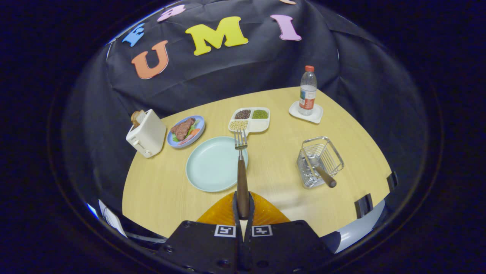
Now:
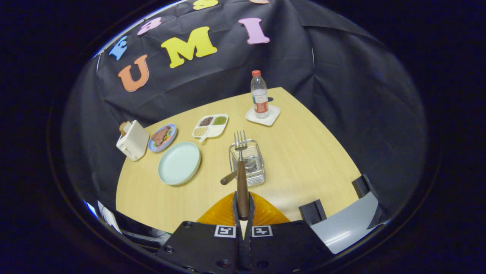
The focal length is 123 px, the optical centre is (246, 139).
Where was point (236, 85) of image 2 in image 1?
[265, 79]
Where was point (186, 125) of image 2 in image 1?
[216, 118]
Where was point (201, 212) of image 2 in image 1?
hidden
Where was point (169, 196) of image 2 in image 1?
[205, 204]
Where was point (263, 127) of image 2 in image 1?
[310, 124]
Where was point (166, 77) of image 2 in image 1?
[188, 65]
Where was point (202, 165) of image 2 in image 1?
[249, 165]
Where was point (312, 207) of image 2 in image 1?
[364, 202]
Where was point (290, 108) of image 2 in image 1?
[328, 107]
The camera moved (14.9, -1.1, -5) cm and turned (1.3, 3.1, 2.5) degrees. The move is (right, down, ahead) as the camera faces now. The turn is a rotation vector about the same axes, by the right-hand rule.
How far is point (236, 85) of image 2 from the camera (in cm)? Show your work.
Match in image 1: (265, 79)
Lens distortion: too large to triangulate
Depth ≈ 81.2 cm
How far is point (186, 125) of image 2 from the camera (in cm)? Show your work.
Match in image 1: (216, 118)
Lens distortion: too large to triangulate
Depth ≈ 62.2 cm
